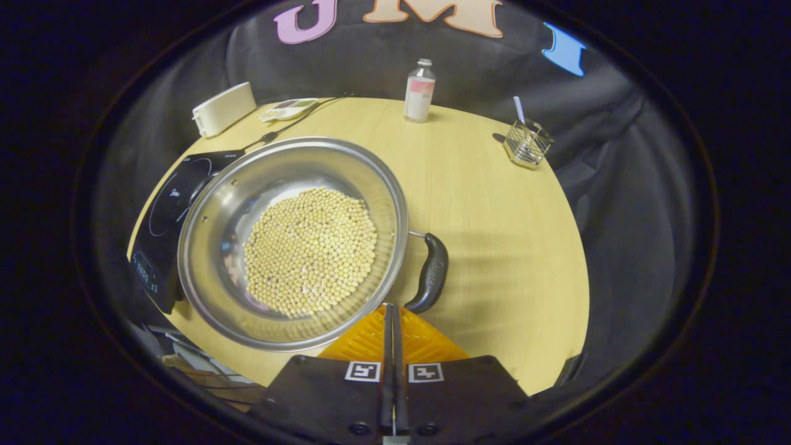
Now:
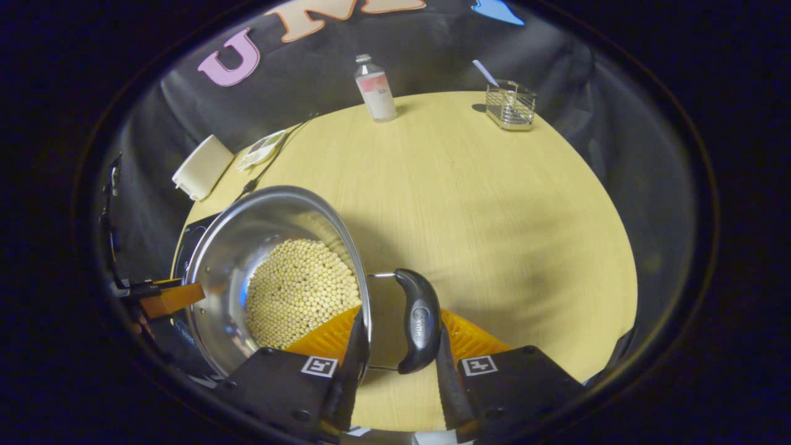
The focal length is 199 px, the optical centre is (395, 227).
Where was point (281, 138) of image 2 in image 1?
[311, 104]
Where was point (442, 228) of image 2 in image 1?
[443, 224]
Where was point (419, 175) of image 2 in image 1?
[434, 176]
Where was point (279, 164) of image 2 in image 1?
[303, 126]
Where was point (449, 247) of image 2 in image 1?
[445, 240]
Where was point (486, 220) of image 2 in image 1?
[479, 228]
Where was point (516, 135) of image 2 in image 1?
[521, 170]
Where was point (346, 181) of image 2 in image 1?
hidden
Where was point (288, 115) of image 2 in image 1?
[325, 87]
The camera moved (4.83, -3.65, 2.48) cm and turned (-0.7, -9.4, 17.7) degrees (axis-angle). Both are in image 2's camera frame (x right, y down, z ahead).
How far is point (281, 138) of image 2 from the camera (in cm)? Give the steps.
In image 1: (311, 104)
Lens distortion: too large to triangulate
Estimated depth: about 46.6 cm
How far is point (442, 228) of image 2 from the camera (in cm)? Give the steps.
In image 1: (443, 224)
Lens distortion: small
With the camera's turn undone = (443, 224) rotated by (0.7, 9.4, -17.7) degrees = (475, 201)
Disparity in x = 475 - 442 = 33 px
Pixels from centre = 475 - 395 = 80 px
Depth = (focal length * move right - pixels from centre * move ahead) / disparity = (199 * 4.83 - 80 * 2.48) / 33 = (961.17 - 198.4) / 33 = 762.77 / 33 = 23.1 cm
